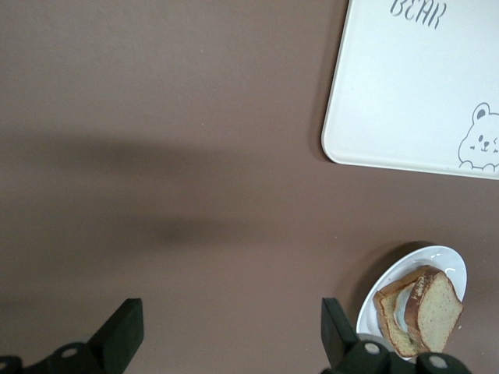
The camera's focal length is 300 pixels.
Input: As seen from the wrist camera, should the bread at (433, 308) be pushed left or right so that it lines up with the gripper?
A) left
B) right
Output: A) left
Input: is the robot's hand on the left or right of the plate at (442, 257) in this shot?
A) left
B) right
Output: A) left
